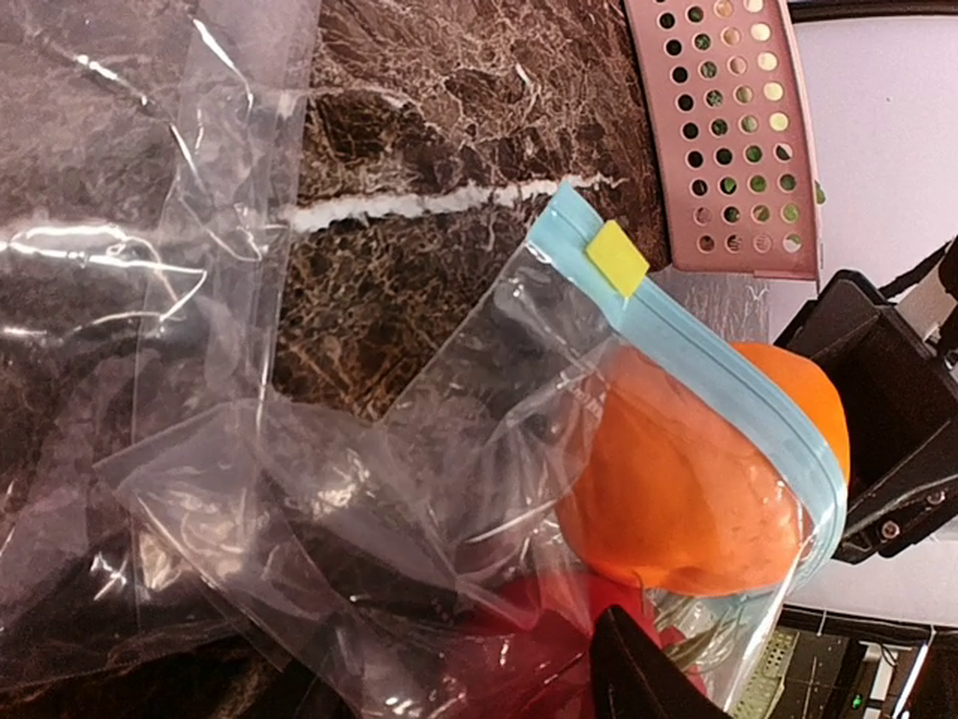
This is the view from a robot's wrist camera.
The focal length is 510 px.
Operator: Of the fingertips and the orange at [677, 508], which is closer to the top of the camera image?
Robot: the orange at [677, 508]
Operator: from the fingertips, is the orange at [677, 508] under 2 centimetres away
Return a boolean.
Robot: false
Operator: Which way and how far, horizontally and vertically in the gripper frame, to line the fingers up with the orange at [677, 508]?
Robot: right by 4.0 centimetres, then up by 2.2 centimetres
